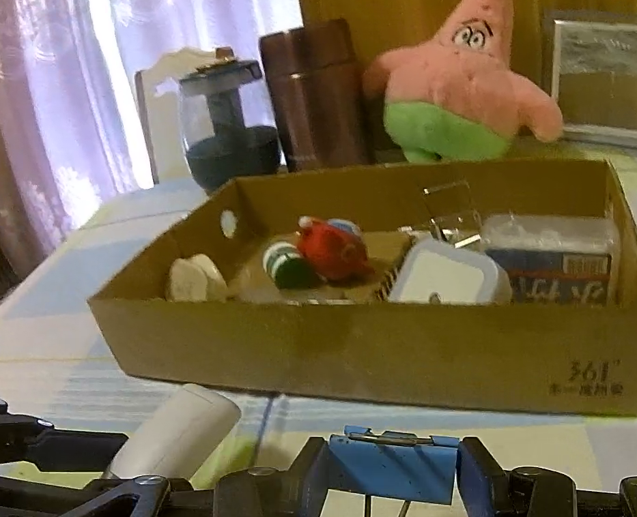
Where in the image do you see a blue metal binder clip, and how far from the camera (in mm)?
(395, 469), 120 mm

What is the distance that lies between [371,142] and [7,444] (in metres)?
0.529

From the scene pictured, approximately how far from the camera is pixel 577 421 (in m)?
0.218

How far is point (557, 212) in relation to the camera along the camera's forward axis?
379mm

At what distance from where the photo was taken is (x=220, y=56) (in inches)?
47.14

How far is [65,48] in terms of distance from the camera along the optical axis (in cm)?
149.2

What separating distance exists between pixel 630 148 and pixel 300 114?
390 mm

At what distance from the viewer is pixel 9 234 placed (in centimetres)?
191.2

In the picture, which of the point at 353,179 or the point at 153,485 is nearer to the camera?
the point at 153,485

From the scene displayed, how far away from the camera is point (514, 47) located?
581mm

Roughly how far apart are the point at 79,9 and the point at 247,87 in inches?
48.41

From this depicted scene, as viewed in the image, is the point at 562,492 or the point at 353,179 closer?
the point at 562,492

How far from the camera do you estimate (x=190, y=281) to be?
0.368 m

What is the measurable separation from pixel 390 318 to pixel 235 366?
0.106 metres

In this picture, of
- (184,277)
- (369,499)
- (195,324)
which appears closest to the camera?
(369,499)

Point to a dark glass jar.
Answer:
(224, 128)

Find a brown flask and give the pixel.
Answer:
[317,94]

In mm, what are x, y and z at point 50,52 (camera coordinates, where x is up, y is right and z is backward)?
(738, -946, -1504)

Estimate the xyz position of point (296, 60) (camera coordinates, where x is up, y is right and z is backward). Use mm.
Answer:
(225, -30, -550)

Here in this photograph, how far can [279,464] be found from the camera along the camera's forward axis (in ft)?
0.801

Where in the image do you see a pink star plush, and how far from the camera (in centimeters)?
(463,80), 50.0 centimeters
